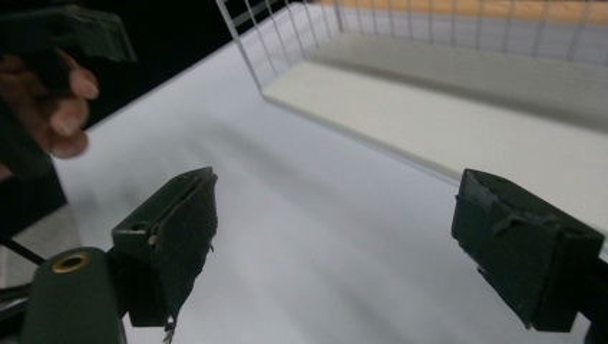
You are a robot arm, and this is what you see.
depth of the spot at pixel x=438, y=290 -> 18.5 centimetres
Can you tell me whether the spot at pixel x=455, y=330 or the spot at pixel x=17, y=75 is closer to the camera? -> the spot at pixel x=455, y=330
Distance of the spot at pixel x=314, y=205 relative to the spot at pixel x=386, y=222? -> 6.0 centimetres
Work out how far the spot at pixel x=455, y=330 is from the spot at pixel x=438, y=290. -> 2.3 centimetres
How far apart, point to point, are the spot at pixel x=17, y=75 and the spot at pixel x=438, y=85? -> 32.9 centimetres
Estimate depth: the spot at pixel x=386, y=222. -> 22.6 centimetres
